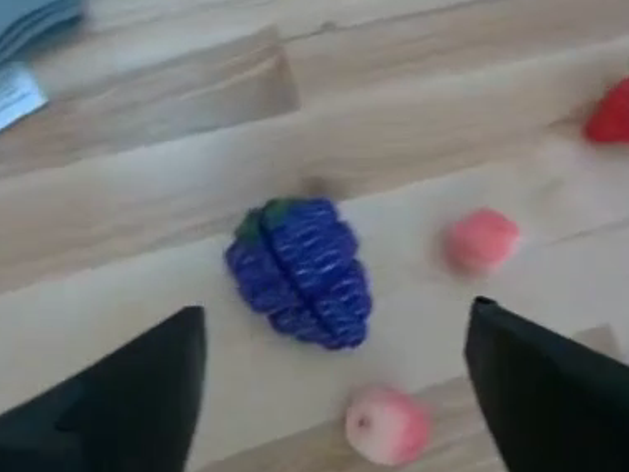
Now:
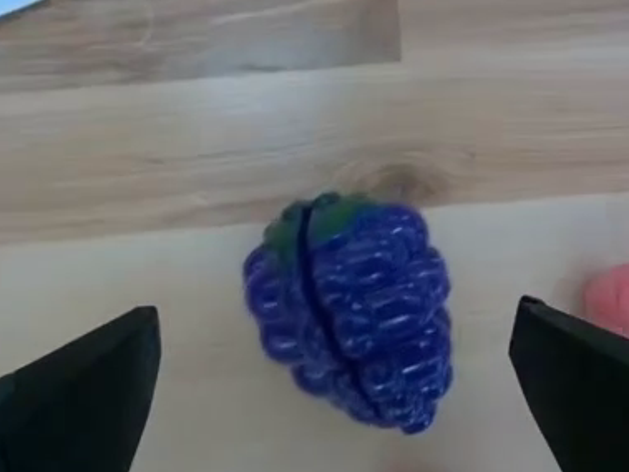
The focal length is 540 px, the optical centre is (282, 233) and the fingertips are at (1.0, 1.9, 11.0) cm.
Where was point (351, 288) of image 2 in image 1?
[299, 251]
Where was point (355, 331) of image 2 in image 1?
[307, 277]
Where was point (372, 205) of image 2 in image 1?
[302, 200]
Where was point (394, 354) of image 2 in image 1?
[333, 290]
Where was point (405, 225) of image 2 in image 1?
[325, 209]
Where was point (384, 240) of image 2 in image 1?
[313, 219]
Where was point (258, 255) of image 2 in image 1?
[233, 246]
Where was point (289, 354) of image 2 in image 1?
[267, 303]
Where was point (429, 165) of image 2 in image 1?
[332, 174]
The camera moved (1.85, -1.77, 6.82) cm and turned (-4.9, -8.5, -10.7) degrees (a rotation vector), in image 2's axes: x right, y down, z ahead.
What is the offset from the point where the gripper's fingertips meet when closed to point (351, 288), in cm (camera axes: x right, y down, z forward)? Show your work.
In image 1: (299, 251)
Lens distortion: small
Without the rotation = (299, 251) rotated by (4.9, 8.5, 10.7) degrees = (380, 215)
Parallax in y = 215 - 288 = -73 px
Pixels from centre = 215 - 233 = -18 px
Depth = (focal length * move down - pixels from centre * move ahead) / parallax = (540 * (-1.77) - (-18) * 6.82) / (-73) = (-955.8 - (-122.76)) / (-73) = -833.04 / (-73) = 11.4 cm
Right of the camera = (x - centre x) * depth / focal length = (351 - 282) * 11.4 / 540 = 1.5 cm
Down from the camera = (y - centre y) * depth / focal length = (288 - 233) * 11.4 / 540 = 1.2 cm
Offset = (right, down, depth) - fingertips = (1.5, 1.2, 11.4) - (1.0, 1.9, 11.0) = (0.5, -0.7, 0.4) cm
Between the fingers? maybe
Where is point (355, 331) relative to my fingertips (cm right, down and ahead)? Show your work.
In image 1: (307, 277)
Lens distortion: small
Without the rotation = (307, 277) rotated by (4.9, 8.5, 10.7) degrees = (383, 243)
Parallax in y = 243 - 331 = -88 px
Pixels from centre = 243 - 233 = 10 px
Depth = (focal length * move down - pixels from centre * move ahead) / parallax = (540 * (-1.77) - 10 * 6.82) / (-88) = (-955.8 - 68.2) / (-88) = -1024 / (-88) = 11.6 cm
Right of the camera = (x - centre x) * depth / focal length = (355 - 282) * 11.6 / 540 = 1.6 cm
Down from the camera = (y - centre y) * depth / focal length = (331 - 233) * 11.6 / 540 = 2.1 cm
Offset = (right, down, depth) - fingertips = (1.6, 2.1, 11.6) - (1.0, 1.9, 11.0) = (0.6, 0.2, 0.6) cm
Between the fingers? maybe
